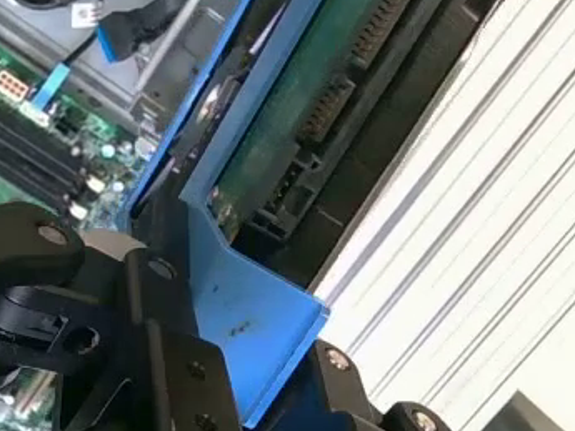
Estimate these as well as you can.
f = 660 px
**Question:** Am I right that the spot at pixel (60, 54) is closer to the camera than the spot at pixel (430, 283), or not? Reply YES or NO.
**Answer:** YES.

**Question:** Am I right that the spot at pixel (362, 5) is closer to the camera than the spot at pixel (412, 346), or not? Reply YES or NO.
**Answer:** YES.

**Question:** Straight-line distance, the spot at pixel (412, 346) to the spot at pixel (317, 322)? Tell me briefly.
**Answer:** About 16.2 in apart.

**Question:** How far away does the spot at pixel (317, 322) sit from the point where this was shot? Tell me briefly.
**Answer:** Roughly 4.9 in from the viewpoint.

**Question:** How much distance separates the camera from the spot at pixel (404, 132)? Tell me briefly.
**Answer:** It's 5.3 in away.

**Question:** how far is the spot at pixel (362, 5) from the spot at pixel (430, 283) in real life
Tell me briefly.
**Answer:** Roughly 15.6 in.

